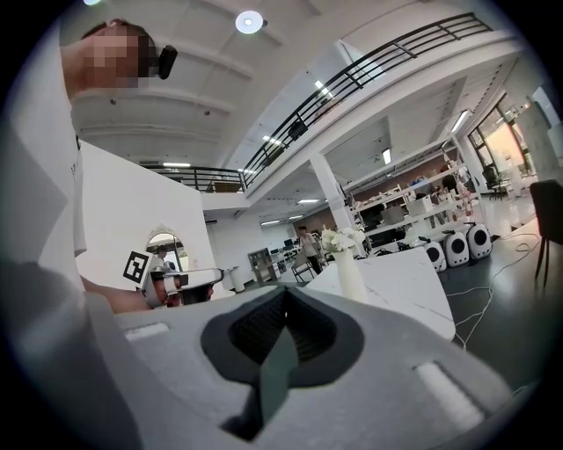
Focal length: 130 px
Question: What's the distance to pixel (221,235) from the camera position?
Answer: 4.3 m.

Question: Of the flowers at pixel (342,240) and pixel (405,247), which one is farther from the camera?
Answer: Pixel (405,247).

Question: Say the depth of pixel (218,105).
Answer: 3.6 m.

Question: Which one is more in the foreground, pixel (355,274) or pixel (215,112)?
Answer: Pixel (355,274).

Question: Between pixel (361,134) and the flowers at pixel (342,240), how far is it?
Answer: 3.1 m.

Question: Depth to pixel (361,134), please.
Answer: 2.3 m.

Question: Looking at this photo, what's the depth of pixel (388,167)?
Answer: 1.6 m.

Question: How far is it from pixel (405,247) over to pixel (355,274)?
Answer: 1.6 m.

